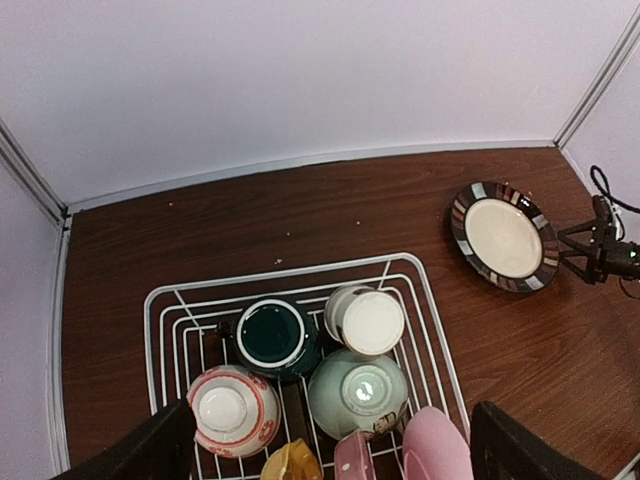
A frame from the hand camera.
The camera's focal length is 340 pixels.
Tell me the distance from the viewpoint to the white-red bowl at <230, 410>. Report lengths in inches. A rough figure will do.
roughly 12 inches
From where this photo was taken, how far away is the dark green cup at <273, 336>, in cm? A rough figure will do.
roughly 32 centimetres
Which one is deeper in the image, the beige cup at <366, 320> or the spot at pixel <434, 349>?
the spot at pixel <434, 349>
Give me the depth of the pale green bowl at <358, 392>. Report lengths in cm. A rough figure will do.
roughly 32 centimetres
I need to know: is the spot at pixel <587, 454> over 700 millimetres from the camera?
no
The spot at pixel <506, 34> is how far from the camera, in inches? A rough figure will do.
roughly 17 inches
